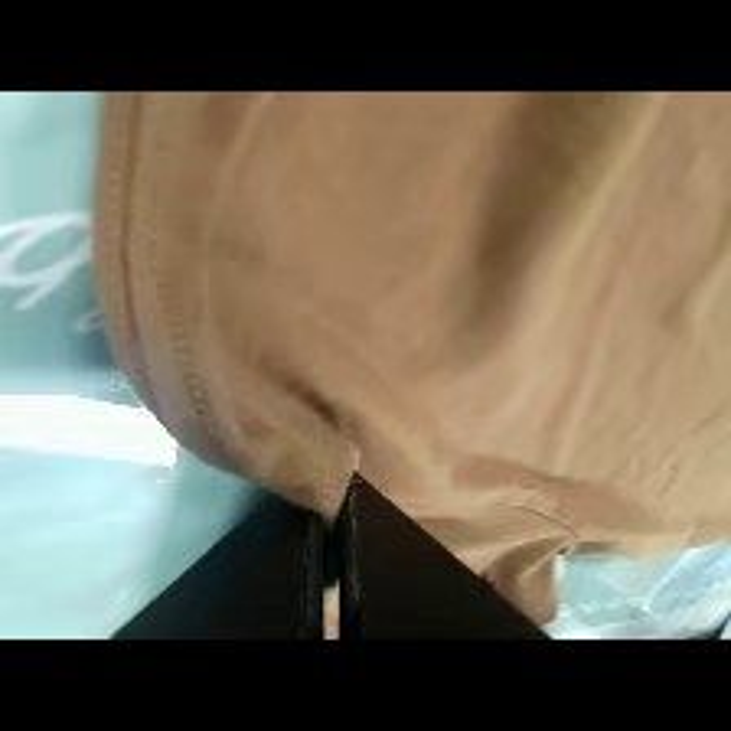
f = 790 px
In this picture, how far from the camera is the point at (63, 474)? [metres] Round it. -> 0.16 m
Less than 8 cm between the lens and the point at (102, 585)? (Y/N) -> N
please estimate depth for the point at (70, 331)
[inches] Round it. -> 6 in
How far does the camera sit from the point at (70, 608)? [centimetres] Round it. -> 18 cm
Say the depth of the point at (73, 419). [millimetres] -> 153 mm
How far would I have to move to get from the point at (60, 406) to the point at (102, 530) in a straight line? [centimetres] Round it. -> 4 cm
